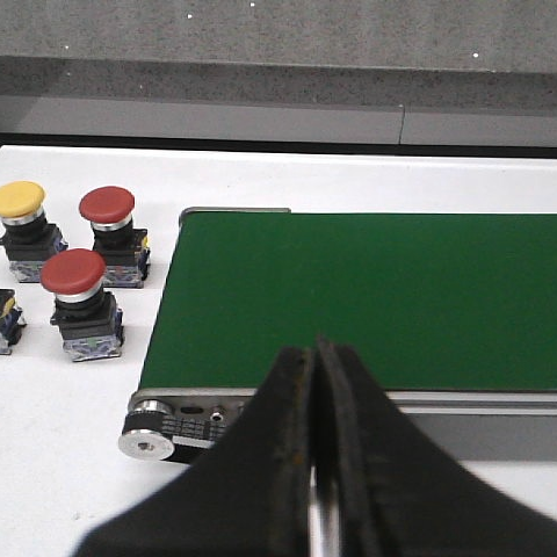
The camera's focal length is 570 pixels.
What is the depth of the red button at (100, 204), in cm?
38.3
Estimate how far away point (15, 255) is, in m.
0.43
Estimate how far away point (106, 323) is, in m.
0.37
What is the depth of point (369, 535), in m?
0.07
